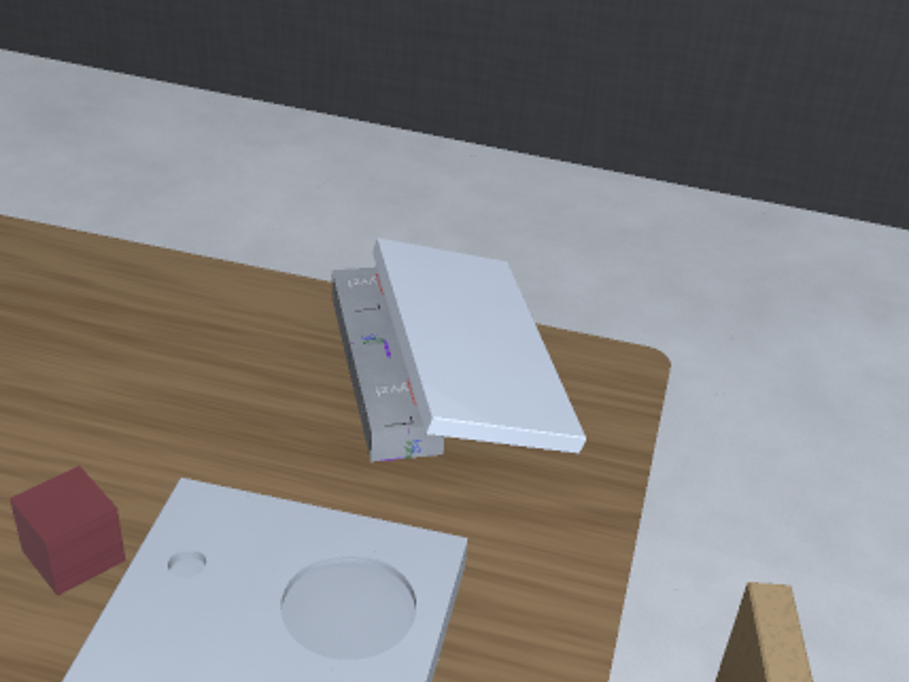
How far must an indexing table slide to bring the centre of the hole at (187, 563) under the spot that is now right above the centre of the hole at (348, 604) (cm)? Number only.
6.2
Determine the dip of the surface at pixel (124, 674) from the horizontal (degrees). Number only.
0
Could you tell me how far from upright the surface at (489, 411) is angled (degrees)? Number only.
74
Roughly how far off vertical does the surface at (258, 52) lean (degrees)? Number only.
0
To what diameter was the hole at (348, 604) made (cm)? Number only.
4.8
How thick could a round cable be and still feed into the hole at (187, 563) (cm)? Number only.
1.4
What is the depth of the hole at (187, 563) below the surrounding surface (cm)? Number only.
0.5
